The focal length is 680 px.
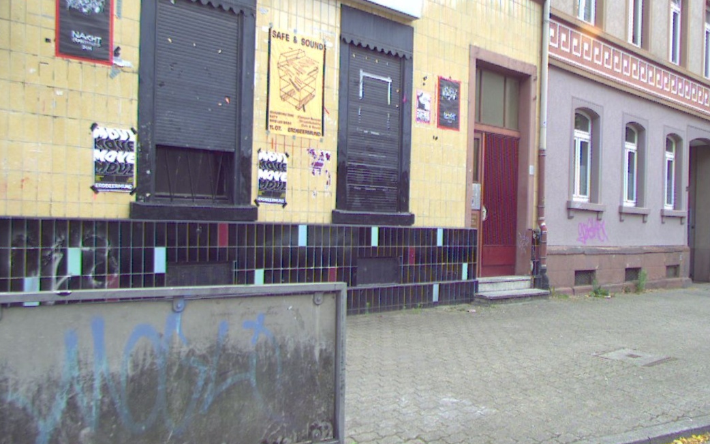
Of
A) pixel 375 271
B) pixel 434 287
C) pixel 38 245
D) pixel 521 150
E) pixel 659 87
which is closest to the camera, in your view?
pixel 38 245

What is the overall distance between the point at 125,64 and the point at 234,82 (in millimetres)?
1295

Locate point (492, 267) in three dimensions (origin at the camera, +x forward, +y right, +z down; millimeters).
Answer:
(11389, 2314, 736)

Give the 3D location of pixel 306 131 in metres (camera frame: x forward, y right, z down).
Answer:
(8.28, -0.60, -1.06)

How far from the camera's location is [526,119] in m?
11.8

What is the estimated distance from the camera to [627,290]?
13.9 m

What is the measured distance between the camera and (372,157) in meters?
9.04

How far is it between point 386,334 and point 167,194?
9.16ft

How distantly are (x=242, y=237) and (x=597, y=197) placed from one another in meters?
8.65

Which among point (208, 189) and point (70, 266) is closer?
point (70, 266)

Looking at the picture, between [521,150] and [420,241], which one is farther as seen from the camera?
[521,150]

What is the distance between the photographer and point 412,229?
9.51 metres

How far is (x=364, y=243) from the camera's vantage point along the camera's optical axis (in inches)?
349

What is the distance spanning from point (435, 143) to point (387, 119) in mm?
1000

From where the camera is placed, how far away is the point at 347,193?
8651 millimetres

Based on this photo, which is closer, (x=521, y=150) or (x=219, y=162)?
(x=219, y=162)

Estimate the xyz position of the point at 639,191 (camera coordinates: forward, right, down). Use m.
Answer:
(15.20, 6.36, -0.64)

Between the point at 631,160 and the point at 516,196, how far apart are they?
4606 mm

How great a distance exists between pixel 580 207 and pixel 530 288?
2773 millimetres

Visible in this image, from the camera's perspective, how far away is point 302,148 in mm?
8230

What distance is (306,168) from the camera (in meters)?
8.27

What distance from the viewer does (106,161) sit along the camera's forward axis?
653 cm

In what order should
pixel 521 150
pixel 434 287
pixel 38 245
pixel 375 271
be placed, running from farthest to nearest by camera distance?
pixel 521 150
pixel 434 287
pixel 375 271
pixel 38 245
